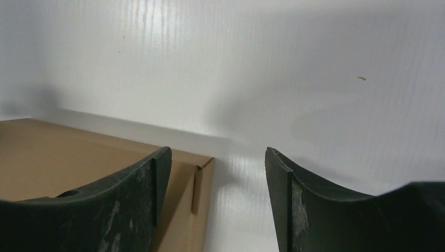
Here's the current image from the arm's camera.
1. If we only count the gripper's forward direction, how far is the box at pixel (x=63, y=152) from the fingertips?
roughly 16mm
2. L/R offset to the box at pixel (x=63, y=152) from the tips?
124mm left
